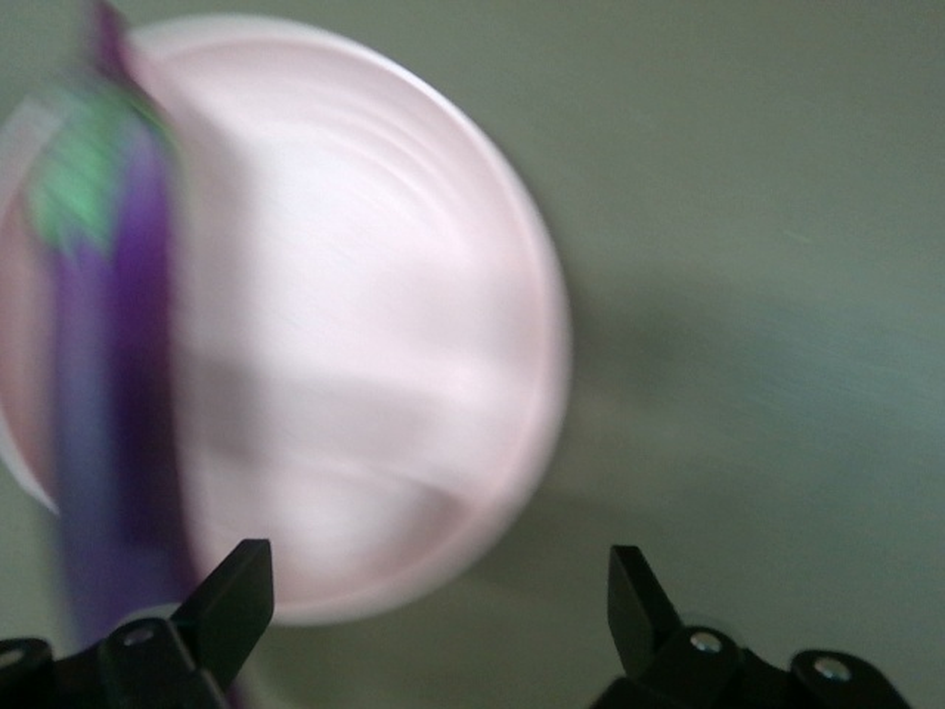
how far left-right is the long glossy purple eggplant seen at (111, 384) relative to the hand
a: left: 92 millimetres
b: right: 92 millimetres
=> a
